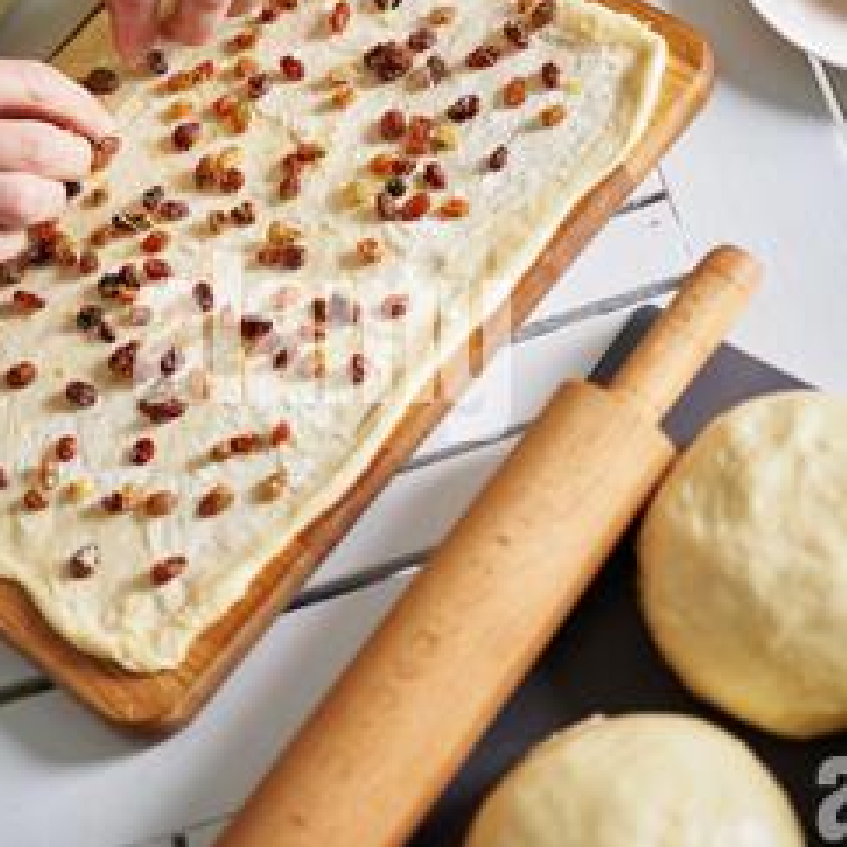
line length the wooden rolling pin located at 400,722 to the rolling pin handle located at 687,330:
7.8in
camera-to-rolling pin handle located at 687,330 distance:
38.6in
